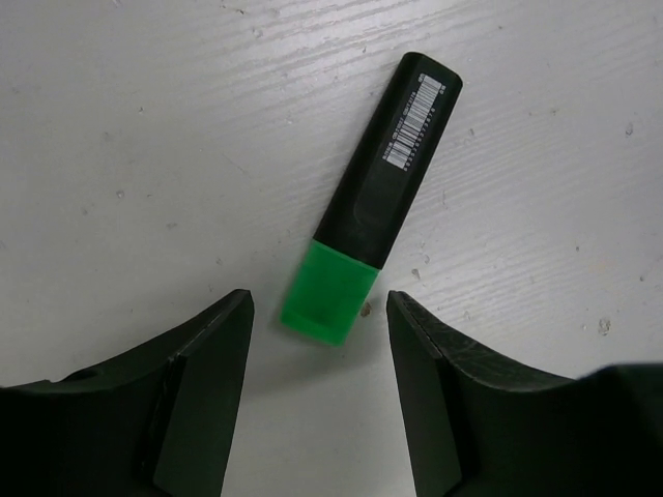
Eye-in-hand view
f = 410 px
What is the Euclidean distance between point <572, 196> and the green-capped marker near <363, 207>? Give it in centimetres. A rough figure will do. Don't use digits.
nine centimetres
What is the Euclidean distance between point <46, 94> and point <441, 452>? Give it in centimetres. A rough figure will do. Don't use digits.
sixteen centimetres
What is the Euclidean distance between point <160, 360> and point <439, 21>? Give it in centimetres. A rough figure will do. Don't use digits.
fourteen centimetres
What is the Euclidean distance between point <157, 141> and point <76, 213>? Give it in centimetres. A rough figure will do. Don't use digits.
four centimetres
